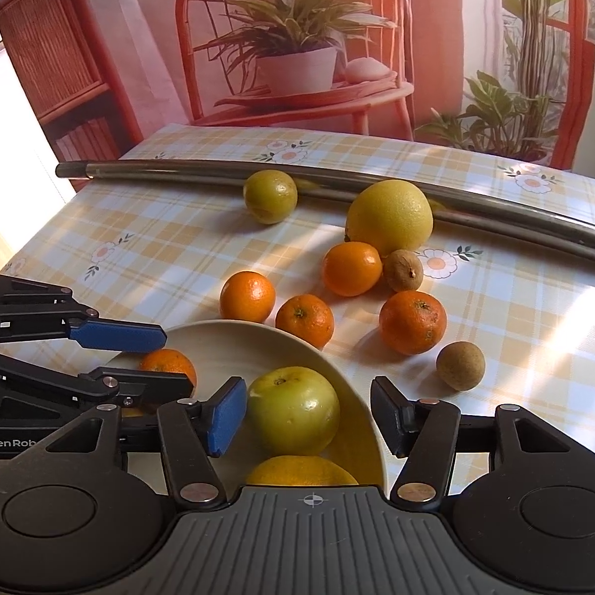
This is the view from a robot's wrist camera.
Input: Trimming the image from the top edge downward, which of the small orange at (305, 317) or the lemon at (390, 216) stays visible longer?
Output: the small orange
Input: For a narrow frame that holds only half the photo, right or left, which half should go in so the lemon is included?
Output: right
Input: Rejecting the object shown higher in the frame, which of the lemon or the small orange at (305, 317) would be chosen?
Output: the small orange
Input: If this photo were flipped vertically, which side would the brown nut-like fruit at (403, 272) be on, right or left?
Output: right
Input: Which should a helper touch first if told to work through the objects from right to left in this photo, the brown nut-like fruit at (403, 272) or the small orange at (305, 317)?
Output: the brown nut-like fruit
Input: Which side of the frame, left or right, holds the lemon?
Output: right
